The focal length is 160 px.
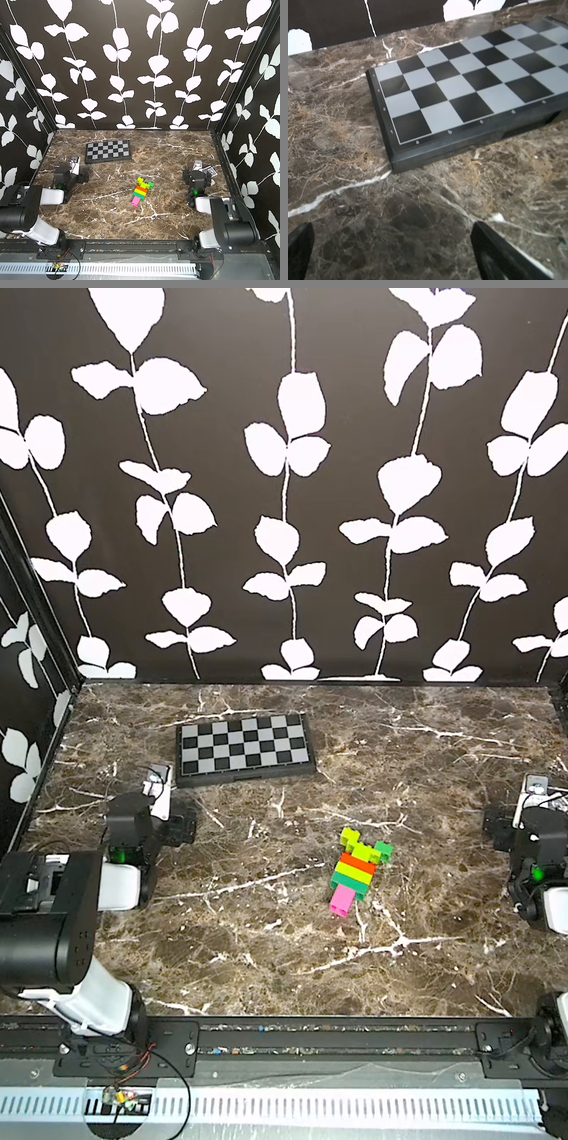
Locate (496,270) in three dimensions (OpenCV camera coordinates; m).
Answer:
(0.031, 0.060, 0.091)

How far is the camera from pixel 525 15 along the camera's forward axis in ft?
1.156

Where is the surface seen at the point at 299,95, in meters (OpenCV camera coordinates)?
(-0.206, -0.067, 0.222)

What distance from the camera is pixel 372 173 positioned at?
163mm

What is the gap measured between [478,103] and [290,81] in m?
0.306

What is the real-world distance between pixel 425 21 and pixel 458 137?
33.0 centimetres

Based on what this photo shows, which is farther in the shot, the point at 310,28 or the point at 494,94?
the point at 310,28

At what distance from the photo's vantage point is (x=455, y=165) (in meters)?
0.175

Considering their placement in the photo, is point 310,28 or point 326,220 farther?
point 310,28

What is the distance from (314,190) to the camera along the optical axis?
148 millimetres

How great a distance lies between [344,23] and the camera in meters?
0.316

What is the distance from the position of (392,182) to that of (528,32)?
26.2 cm

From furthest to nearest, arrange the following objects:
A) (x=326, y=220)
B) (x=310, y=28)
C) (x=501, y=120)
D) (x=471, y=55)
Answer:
1. (x=310, y=28)
2. (x=471, y=55)
3. (x=501, y=120)
4. (x=326, y=220)

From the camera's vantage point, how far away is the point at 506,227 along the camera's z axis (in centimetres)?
14.9

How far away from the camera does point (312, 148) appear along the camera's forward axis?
0.570 ft

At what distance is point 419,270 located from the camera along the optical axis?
0.412ft

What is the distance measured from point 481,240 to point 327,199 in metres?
0.135

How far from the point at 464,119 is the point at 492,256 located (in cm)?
10.8

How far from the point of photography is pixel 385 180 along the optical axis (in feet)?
0.525

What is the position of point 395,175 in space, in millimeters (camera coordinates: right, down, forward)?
(-34, 34, 164)

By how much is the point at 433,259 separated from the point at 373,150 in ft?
0.357

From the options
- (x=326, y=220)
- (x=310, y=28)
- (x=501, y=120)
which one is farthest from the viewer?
(x=310, y=28)
